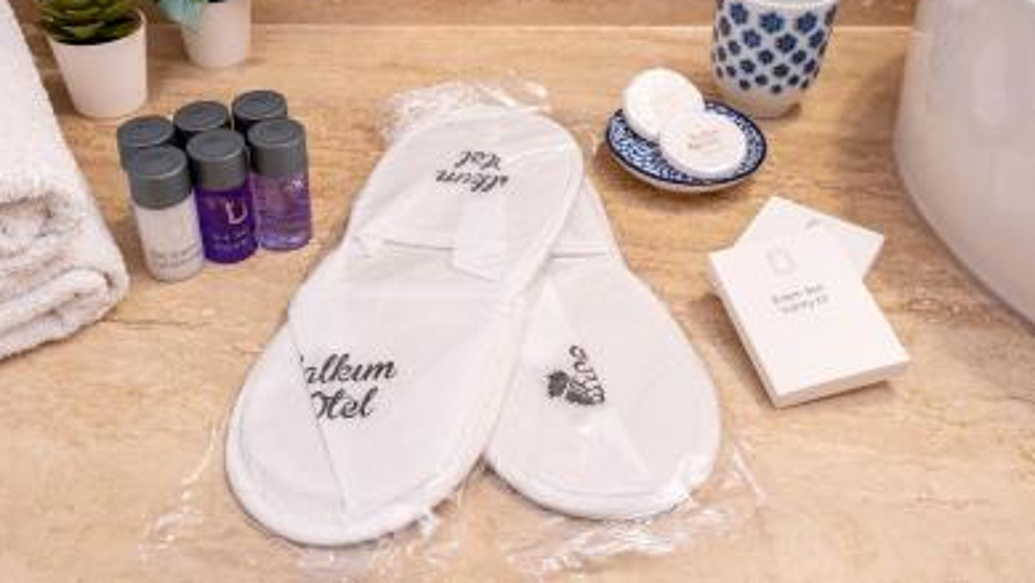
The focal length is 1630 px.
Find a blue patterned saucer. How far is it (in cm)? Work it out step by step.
Location: (674, 177)
Endpoints: (613, 155), (764, 155)
Apparent size = 764 - 613 = 151 px
Physical size: about 9.0 cm
Depth = focal length * physical size / apparent size = 1630 * 9.0 / 151 = 97.2 cm
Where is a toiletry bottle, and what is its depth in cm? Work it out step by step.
Location: (166, 214)
Endpoints: (152, 147), (179, 280)
Apparent size = sqrt((179 - 152)^2 + (280 - 147)^2) = 136 px
Physical size: about 7.2 cm
Depth = focal length * physical size / apparent size = 1630 * 7.2 / 136 = 86.3 cm
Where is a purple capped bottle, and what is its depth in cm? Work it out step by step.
Location: (224, 195)
Endpoints: (214, 131), (232, 262)
Apparent size = sqrt((232 - 214)^2 + (262 - 131)^2) = 132 px
Physical size: about 7.1 cm
Depth = focal length * physical size / apparent size = 1630 * 7.1 / 132 = 87.7 cm
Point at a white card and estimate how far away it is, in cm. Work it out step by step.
Location: (804, 315)
Endpoints: (730, 248), (874, 382)
Apparent size = sqrt((874 - 730)^2 + (382 - 248)^2) = 197 px
Physical size: about 10.0 cm
Depth = focal length * physical size / apparent size = 1630 * 10.0 / 197 = 82.7 cm
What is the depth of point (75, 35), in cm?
99.9
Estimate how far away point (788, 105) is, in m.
1.021
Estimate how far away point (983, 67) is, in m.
0.842
